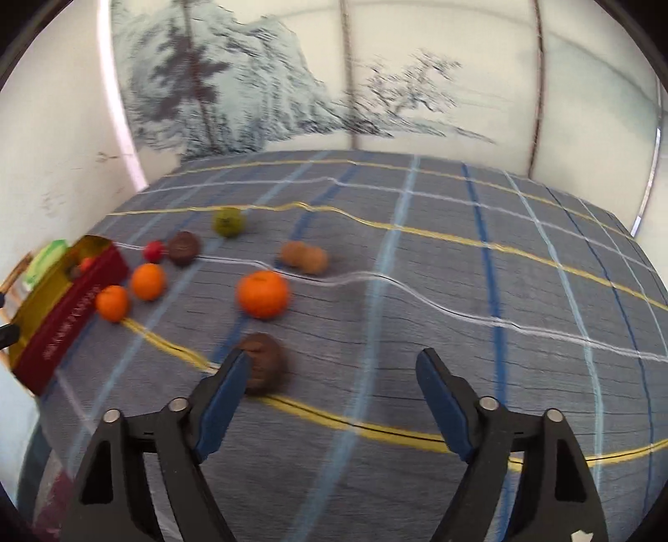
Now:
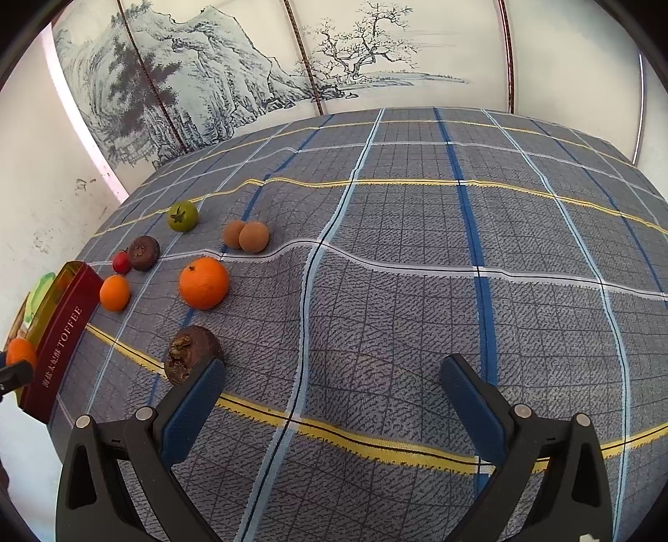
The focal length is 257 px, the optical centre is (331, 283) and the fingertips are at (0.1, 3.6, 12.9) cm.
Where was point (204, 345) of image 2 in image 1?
[273, 353]
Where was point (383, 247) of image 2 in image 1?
[425, 290]
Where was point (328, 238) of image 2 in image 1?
[388, 275]
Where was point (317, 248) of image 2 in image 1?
[381, 284]
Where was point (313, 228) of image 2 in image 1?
[373, 264]
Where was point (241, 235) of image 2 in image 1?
[303, 257]
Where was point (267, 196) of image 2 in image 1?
[323, 224]
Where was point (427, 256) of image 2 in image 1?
[458, 304]
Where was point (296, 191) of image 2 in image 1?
[350, 225]
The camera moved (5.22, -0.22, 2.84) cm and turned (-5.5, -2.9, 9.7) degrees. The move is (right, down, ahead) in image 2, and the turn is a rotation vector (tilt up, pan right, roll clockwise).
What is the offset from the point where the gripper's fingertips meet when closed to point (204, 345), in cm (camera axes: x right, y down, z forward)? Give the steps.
Same point in image 1: (273, 353)
Lens distortion: too large to triangulate
Depth: about 12.9 cm
Right of the camera: about -7.1 cm
Down from the camera: about 3.5 cm
Offset = (right, down, depth) - fingertips = (-7.1, 3.5, 12.9) - (0.1, 3.6, 12.9) = (-7.2, -0.1, 0.0) cm
Would closing now pinch that exact spot? no
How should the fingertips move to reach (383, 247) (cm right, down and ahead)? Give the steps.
Same point in image 1: (425, 290)
Lens distortion: too large to triangulate
Depth: about 17.2 cm
Right of the camera = (x - centre x) * depth / focal length = (383 - 331) * 17.2 / 257 = 3.5 cm
Down from the camera = (y - centre y) * depth / focal length = (247 - 283) * 17.2 / 257 = -2.4 cm
Offset = (right, down, depth) - fingertips = (3.5, -2.4, 17.2) - (0.1, 3.6, 12.9) = (3.4, -6.0, 4.3) cm
Would closing now pinch that exact spot? no
